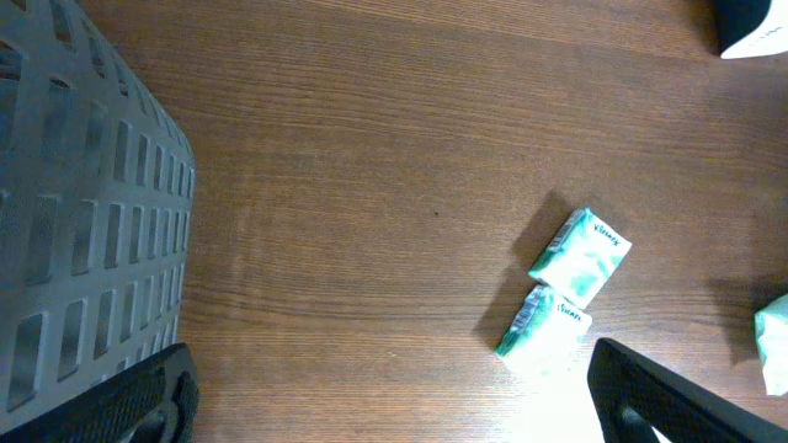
The gripper should point straight at the grey slotted basket near 96,159. How far must it move in each in-plane direction (inches)? Answer in a sentence.
To face the grey slotted basket near 96,159 head-on, the hand should translate 4.4 inches to the left and 1.1 inches up.
how far do I still have to push forward to be even with the grey slotted basket near 96,159
Use inches. Answer in a sentence.
Ignoring sideways offset, the grey slotted basket near 96,159 is ahead of the fingertips along the gripper's axis by 2.8 inches.
